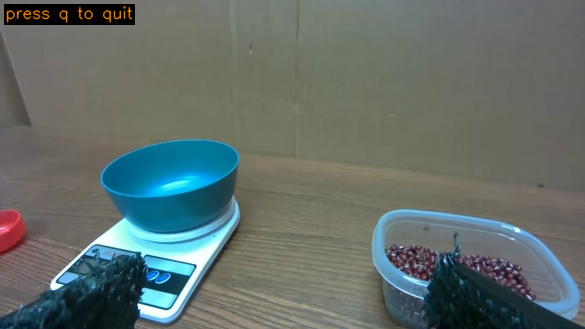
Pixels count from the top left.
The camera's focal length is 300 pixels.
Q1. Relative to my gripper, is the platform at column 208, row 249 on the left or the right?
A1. Left

